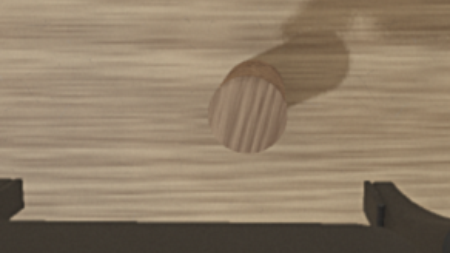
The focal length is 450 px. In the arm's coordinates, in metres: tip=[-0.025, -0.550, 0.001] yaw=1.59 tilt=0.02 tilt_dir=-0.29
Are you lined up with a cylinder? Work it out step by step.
Cylinder: at (248, 108)
Where the gripper would land: (224, 123)
Error right in the image ≈ 0.012 m
Error up in the image ≈ 0.008 m
Image right, in the arm's axes = (cos(yaw), sin(yaw)) = (cos(1.59), sin(1.59)) = (-0.019, 1.000)
Image up, in the arm's axes = (-sin(yaw), cos(yaw)) = (-1.000, -0.019)
Move = error right × image right + error up × image up = 0.012 × (-0.019, 1.000) + 0.008 × (-1.000, -0.019) = (-0.008, 0.012) m
Goal = tip + move = (-0.025, -0.550) + (-0.008, 0.012) = (-0.033, -0.538) m
Distance to move = √((-0.008)² + 0.012²) = 0.014 m
Lined up (within 0.02 m)? 0.014 < 0.02, so yes
